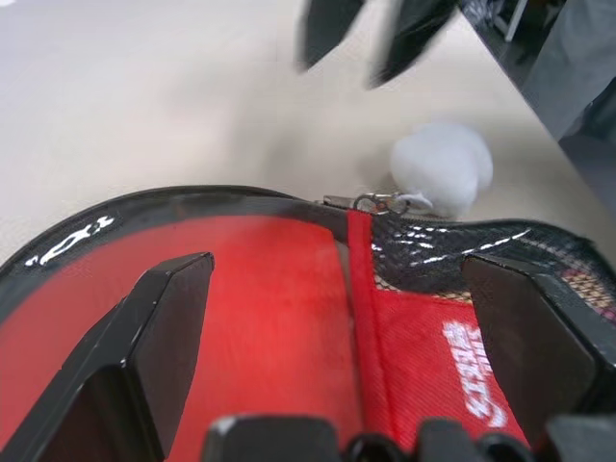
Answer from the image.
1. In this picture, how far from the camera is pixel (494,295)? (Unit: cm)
8.9
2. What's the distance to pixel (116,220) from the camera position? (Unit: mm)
203
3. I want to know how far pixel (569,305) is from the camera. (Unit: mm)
68
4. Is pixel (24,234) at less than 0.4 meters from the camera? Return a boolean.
True
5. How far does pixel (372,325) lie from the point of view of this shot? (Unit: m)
0.157
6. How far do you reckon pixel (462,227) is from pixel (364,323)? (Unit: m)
0.068
